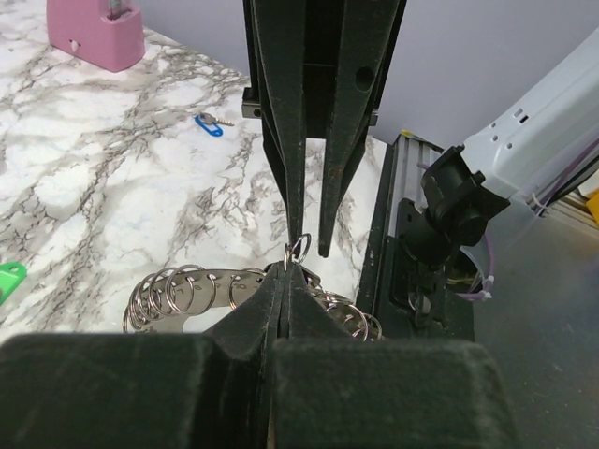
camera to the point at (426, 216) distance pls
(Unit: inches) 18 in
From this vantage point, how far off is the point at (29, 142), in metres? 0.40 m
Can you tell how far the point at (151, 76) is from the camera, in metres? 0.55 m
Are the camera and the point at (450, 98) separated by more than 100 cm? no
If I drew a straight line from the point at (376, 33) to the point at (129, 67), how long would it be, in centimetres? 53 cm
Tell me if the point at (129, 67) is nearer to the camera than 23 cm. no
